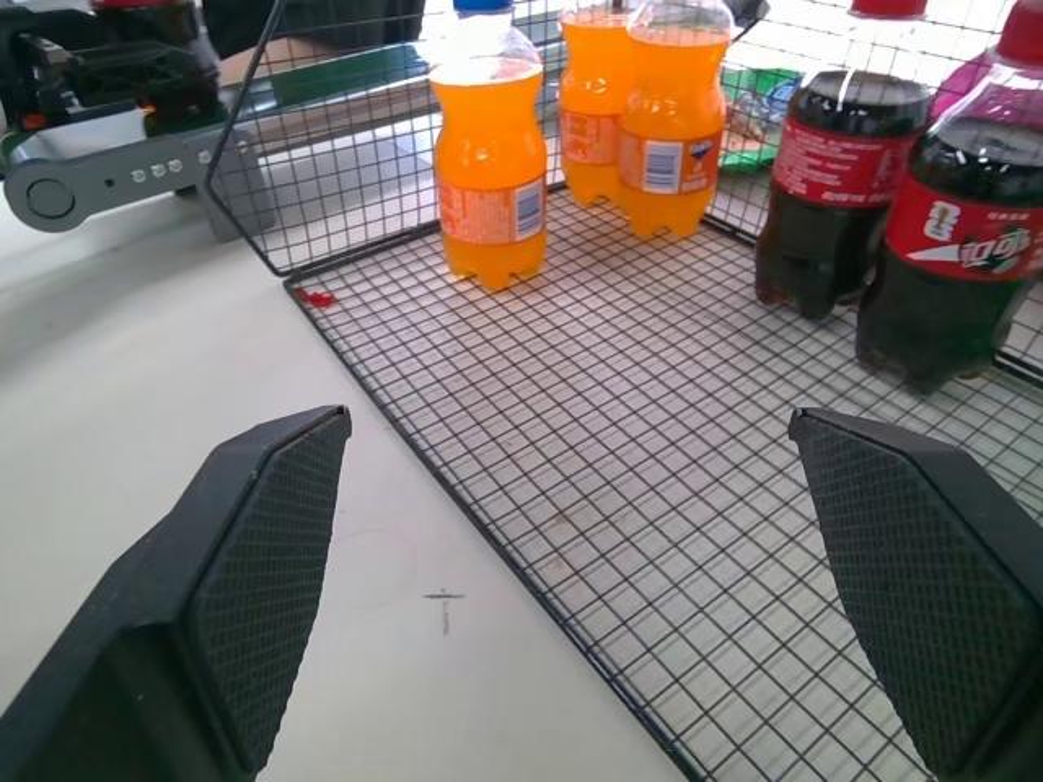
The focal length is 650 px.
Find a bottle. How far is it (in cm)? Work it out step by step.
Position in the image: (491, 150)
Endpoints: (435, 147), (542, 143)
Span in the image = √((542 − 435)² + (147 − 143)²) = 107 px
True span ≈ 5.6 cm
Depth = focal length × true span / span in the image = 650 × 5.6 / 107 = 34.0 cm
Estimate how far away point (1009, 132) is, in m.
0.230
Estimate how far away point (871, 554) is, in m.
0.079
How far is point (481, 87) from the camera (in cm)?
30.5
